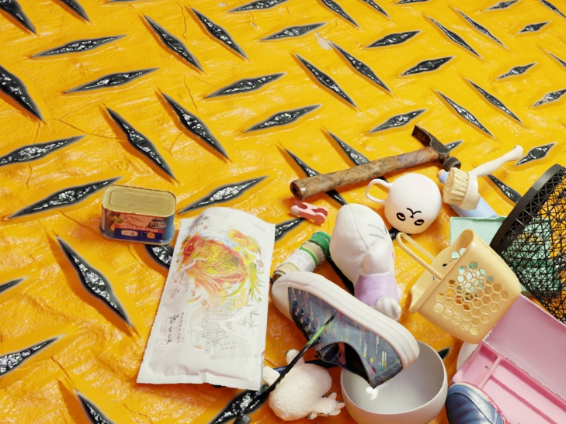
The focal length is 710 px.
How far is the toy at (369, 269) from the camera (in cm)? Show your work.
Opposite edges: (361, 204), (376, 310)
Physical span across the view ≈ 14.8 cm
Span in the image = √((376 − 361)² + (310 − 204)²) = 107 px
Distance from the camera = focal length × physical span / span in the image = 710 × 14.8 / 107 = 98.2 cm
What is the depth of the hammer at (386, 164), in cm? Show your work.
Opposite edges: (290, 182), (449, 150)
Physical span across the view ≈ 27.0 cm
Span in the image = √((449 − 290)² + (182 − 150)²) = 162 px
Distance from the camera = focal length × physical span / span in the image = 710 × 27.0 / 162 = 118.3 cm
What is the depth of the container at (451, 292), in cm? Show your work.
Opposite edges: (410, 289), (521, 288)
Physical span across the view ≈ 15.1 cm
Span in the image = √((521 − 410)² + (289 − 288)²) = 111 px
Distance from the camera = focal length × physical span / span in the image = 710 × 15.1 / 111 = 96.6 cm
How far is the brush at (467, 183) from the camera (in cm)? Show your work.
Opposite edges: (517, 145), (457, 212)
Physical span across the view ≈ 15.0 cm
Span in the image = √((517 − 457)² + (212 − 145)²) = 90 px
Distance from the camera = focal length × physical span / span in the image = 710 × 15.0 / 90 = 118.3 cm
